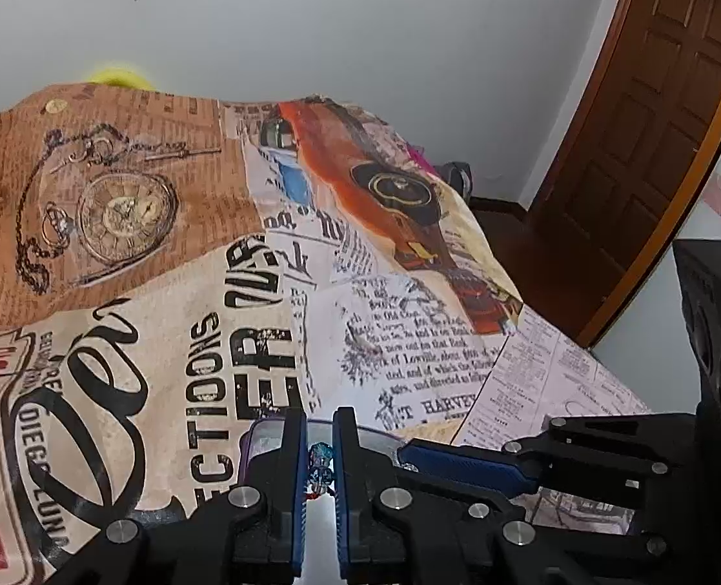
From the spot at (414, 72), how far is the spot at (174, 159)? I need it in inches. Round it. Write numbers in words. fifty inches
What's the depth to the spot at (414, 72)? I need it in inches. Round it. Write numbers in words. fifty-five inches
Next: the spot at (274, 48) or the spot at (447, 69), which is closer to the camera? the spot at (274, 48)
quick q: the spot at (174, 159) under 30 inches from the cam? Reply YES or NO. YES
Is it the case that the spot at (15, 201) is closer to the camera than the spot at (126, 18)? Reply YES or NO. YES
